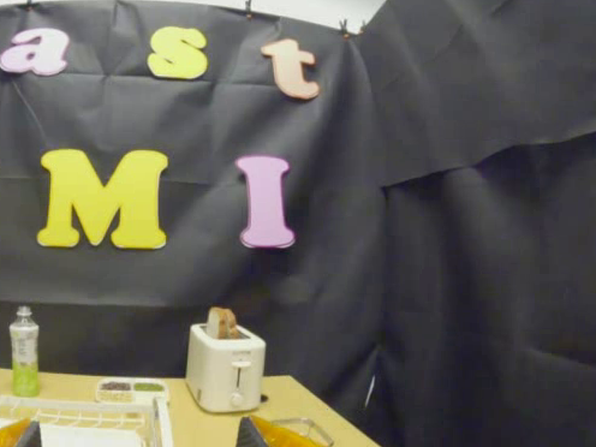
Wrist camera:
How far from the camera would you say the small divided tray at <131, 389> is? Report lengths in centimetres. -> 70.8 centimetres
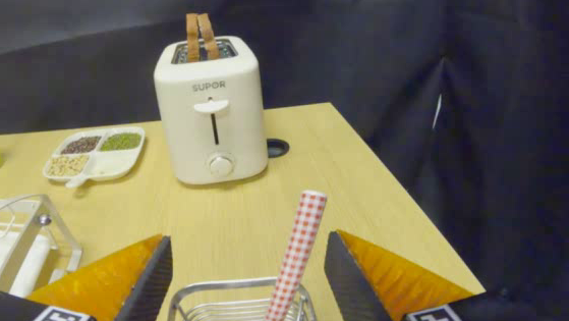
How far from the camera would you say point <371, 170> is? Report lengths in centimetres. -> 45.8 centimetres
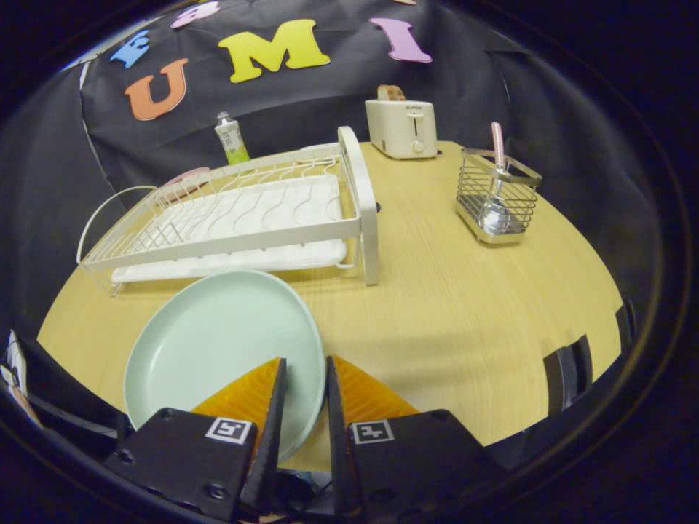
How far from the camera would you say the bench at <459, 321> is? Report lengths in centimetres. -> 19.3 centimetres
